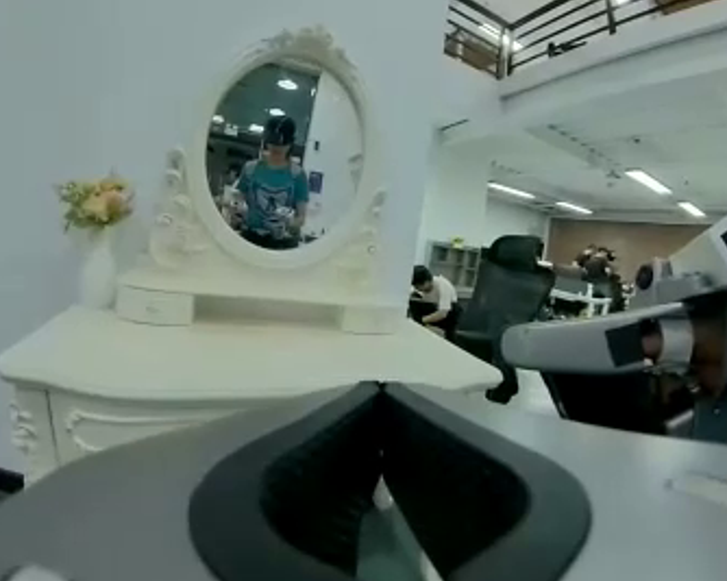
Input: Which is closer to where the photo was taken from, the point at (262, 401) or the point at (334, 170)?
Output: the point at (262, 401)
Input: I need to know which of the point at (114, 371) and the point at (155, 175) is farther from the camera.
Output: the point at (155, 175)
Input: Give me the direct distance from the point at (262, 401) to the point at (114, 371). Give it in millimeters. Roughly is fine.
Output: 248 mm
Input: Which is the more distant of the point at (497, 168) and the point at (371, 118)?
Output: the point at (497, 168)
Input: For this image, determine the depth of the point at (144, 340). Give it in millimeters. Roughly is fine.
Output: 600 mm
